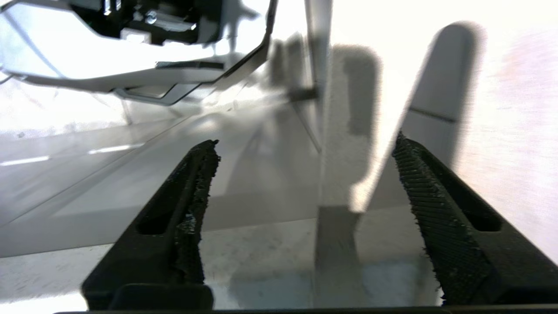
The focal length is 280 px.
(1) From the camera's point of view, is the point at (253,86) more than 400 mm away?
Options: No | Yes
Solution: Yes
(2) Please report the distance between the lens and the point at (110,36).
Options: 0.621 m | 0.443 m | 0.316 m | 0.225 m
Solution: 0.621 m
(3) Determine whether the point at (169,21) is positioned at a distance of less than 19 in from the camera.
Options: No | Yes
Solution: No
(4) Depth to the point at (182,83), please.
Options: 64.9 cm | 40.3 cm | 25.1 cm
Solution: 64.9 cm
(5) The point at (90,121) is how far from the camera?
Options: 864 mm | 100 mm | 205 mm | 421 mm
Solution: 864 mm
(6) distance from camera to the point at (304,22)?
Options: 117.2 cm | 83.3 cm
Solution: 83.3 cm
